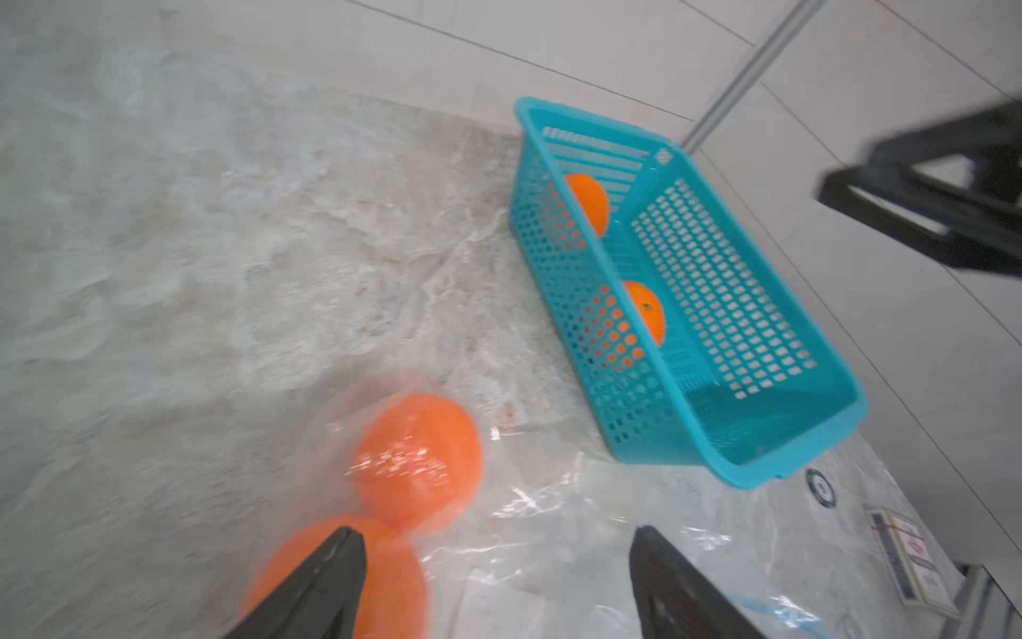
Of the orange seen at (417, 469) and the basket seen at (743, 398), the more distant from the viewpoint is the basket.
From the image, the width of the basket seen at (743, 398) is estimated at 31.4 cm.
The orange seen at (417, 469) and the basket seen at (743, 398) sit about 37.9 cm from each other.
